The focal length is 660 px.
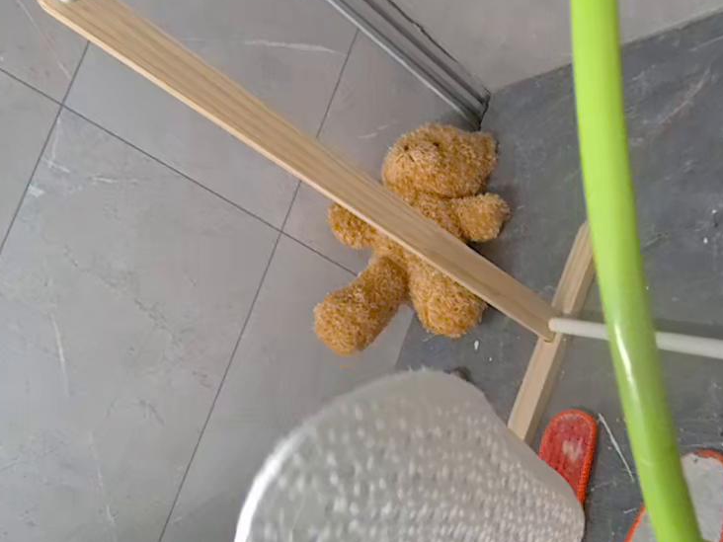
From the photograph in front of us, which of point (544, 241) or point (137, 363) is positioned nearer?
point (544, 241)

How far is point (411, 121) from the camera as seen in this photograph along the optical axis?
93.4 centimetres

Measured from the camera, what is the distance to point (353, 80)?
0.90 m

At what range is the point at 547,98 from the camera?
79.9cm

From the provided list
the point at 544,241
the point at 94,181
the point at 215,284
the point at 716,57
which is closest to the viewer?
the point at 716,57

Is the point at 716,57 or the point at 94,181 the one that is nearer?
the point at 716,57

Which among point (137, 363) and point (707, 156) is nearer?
point (707, 156)

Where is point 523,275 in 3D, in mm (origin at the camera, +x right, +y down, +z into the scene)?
(174, 7, 699)

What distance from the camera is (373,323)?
0.73 m

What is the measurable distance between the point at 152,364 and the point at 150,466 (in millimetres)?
109

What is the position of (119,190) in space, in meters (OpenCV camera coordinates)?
(-0.252, -0.073, 0.773)

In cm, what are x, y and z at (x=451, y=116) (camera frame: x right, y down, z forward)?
(13.0, -19.2, 95.4)

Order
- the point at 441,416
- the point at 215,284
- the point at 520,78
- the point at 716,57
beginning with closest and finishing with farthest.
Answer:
the point at 441,416 → the point at 716,57 → the point at 215,284 → the point at 520,78

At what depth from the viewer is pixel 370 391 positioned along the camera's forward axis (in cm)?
17.2

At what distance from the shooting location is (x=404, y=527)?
191 mm

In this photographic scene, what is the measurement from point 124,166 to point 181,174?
57mm

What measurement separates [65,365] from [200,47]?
35.7 centimetres

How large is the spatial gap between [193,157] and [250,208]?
0.260 ft

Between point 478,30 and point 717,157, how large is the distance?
0.38 meters

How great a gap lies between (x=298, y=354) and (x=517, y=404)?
0.33 metres

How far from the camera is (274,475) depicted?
0.15 m

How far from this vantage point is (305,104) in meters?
0.87

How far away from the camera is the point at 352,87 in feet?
2.94
